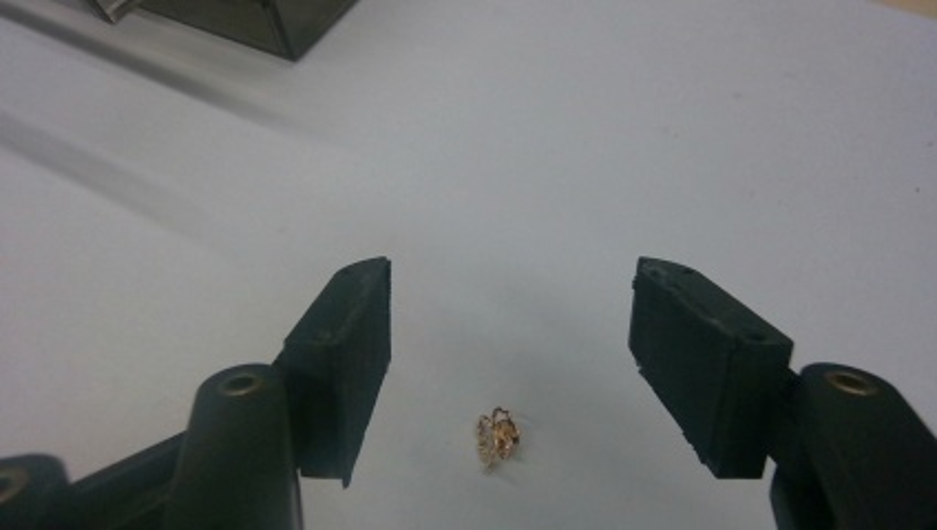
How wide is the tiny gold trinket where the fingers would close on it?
0.7 in
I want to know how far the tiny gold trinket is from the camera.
6.2 in
